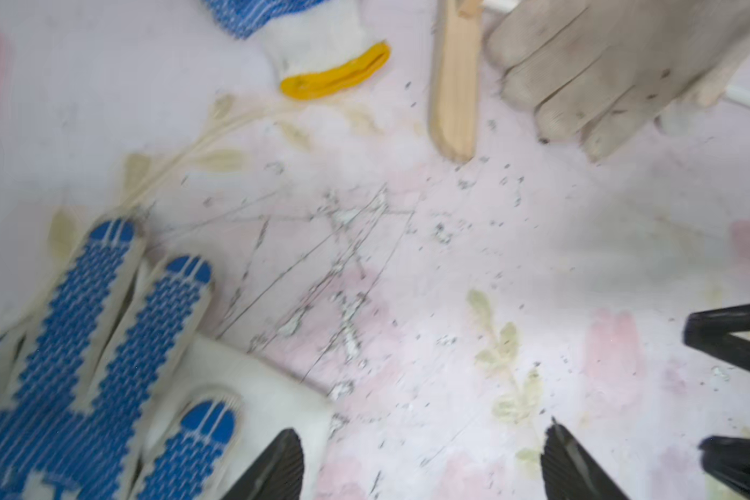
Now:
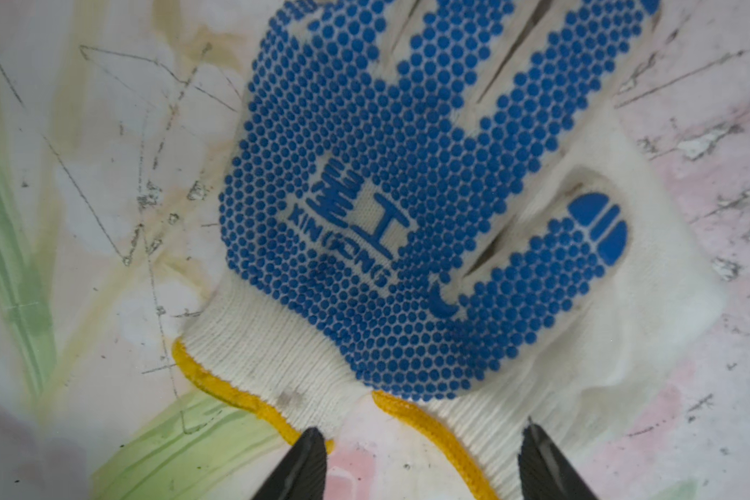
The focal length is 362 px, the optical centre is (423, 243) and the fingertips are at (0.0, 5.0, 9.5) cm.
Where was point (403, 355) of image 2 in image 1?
out of view
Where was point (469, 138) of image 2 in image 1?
[88, 416]
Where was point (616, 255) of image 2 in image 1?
[229, 434]
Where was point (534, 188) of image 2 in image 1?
[145, 426]
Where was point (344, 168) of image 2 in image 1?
[6, 474]
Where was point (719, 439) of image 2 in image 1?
[401, 499]
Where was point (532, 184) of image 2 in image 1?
[142, 424]
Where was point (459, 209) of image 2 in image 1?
[98, 463]
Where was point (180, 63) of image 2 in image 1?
out of view
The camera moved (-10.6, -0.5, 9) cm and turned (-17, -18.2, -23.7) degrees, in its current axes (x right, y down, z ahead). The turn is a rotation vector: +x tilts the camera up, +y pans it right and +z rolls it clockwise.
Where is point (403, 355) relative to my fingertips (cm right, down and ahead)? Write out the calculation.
In image 1: out of view, so can't triangulate
Estimated depth ≈ 12.8 cm
Right of the camera ≈ -0.7 cm
Down from the camera ≈ 3.7 cm
From the fingertips = (right, down, depth) − fingertips = (-0.7, 3.7, 12.8) − (0.0, 5.0, 9.5) = (-0.7, -1.3, 3.3) cm
If I closed now, would that point be between the fingertips? no
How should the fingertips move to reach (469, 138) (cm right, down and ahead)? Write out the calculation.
In image 1: (88, 416)
Lens distortion: small
With the camera's turn undone = (88, 416) rotated by (17, 18.2, 23.7) degrees = (253, 187)
Parallax in x = 253 − 469 = -216 px
Pixels from centre = 253 − 423 = -170 px
Depth = (focal length × move right − pixels from centre × move ahead) ÷ parallax = (362 × (-10.6) − (-170) × 9) ÷ (-216) = (-3837.2 − (-1530)) ÷ (-216) = -2307.2 ÷ (-216) = 10.7 cm
Right of the camera ≈ 1.4 cm
Down from the camera ≈ -2.9 cm
From the fingertips = (right, down, depth) − fingertips = (1.4, -2.9, 10.7) − (0.0, 5.0, 9.5) = (1.4, -7.9, 1.2) cm
If I closed now, would that point be between the fingertips? no
